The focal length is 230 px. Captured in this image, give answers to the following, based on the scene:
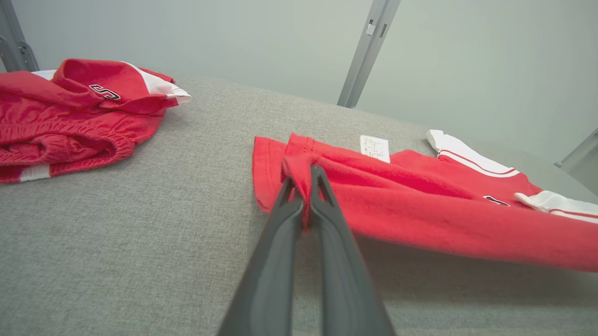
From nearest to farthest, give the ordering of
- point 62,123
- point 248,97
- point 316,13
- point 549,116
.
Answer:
point 62,123 < point 248,97 < point 316,13 < point 549,116

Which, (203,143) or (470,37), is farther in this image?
(470,37)

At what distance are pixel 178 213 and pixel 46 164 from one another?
0.113 meters

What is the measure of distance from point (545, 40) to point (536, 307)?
0.783m

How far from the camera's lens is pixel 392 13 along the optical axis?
54.6cm

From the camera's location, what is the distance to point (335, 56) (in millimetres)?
636

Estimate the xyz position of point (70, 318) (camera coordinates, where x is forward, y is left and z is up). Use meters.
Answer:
(0.117, 0.127, -0.088)

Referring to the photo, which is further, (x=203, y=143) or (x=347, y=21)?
(x=347, y=21)

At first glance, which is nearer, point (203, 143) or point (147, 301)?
point (147, 301)

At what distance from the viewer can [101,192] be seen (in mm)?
172

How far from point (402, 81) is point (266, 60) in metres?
0.401

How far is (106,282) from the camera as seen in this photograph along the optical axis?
13.3cm

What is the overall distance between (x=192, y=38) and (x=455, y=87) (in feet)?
2.508

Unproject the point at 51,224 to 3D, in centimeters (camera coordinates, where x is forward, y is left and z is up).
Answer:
(14.7, 16.9, -4.3)

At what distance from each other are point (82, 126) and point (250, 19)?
51.3cm

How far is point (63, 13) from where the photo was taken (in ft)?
1.748

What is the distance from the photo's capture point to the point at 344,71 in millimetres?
658

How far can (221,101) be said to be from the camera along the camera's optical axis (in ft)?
1.037

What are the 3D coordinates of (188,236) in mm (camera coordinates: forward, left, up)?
(164, 80, -55)

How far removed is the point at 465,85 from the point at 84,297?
88.6 cm

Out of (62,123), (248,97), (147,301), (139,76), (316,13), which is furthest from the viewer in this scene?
(316,13)

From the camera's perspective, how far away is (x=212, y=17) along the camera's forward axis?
1.849 ft

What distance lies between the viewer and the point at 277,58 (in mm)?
646
